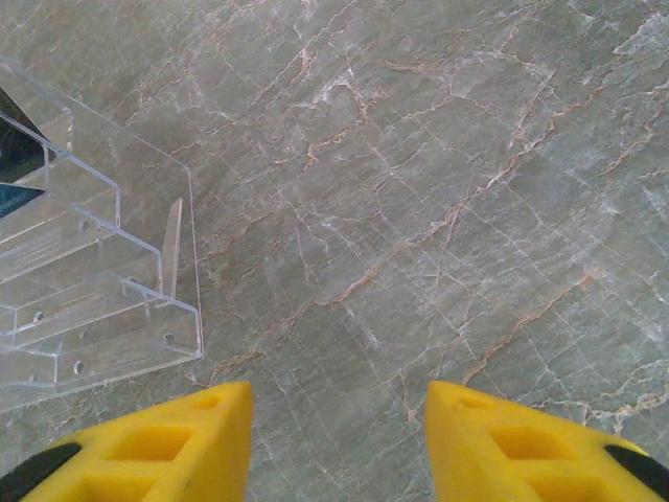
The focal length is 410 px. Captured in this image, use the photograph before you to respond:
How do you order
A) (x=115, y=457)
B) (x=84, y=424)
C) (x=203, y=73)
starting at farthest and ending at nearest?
(x=203, y=73) → (x=84, y=424) → (x=115, y=457)

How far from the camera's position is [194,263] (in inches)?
8.12

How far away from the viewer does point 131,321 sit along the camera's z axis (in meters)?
0.212

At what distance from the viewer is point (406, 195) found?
0.171 m

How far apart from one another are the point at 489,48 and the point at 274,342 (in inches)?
6.16

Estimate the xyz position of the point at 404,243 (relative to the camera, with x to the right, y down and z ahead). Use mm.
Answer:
(26, -2, 166)

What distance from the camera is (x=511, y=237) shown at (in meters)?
0.151

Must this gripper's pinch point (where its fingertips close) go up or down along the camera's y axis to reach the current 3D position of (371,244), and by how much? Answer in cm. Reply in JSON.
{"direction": "up", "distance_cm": 3.7}

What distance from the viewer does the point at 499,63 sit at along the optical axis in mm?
170

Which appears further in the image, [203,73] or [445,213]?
[203,73]

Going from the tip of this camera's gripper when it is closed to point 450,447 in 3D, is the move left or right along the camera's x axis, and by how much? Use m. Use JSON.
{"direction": "right", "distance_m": 0.020}

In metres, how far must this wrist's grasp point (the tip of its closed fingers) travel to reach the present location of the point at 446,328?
0.071

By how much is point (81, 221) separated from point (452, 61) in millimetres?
176

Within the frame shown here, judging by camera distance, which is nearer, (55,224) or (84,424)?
(55,224)

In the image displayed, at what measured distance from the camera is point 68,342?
0.226m

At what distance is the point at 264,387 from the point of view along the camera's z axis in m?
0.174

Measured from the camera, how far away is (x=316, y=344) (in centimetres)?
17.0

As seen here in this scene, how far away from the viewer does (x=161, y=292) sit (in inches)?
8.16

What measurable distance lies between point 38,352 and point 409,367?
0.707 feet

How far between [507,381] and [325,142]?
127mm

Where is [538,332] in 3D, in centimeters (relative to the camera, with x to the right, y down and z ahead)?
(6.9, 2.9, 14.0)

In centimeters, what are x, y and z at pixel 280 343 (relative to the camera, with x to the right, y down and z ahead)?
(-2.5, 4.1, 17.7)

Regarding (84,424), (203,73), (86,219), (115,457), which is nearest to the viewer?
(115,457)

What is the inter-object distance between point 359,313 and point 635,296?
0.095m

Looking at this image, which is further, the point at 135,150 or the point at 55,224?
the point at 135,150

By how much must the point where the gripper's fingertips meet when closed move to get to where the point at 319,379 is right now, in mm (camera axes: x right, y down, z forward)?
(-8, 18, 72)

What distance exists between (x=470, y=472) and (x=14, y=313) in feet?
0.819
